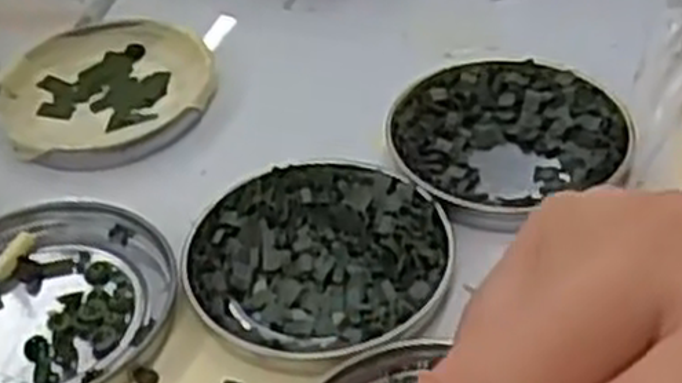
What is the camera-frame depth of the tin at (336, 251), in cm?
32.5
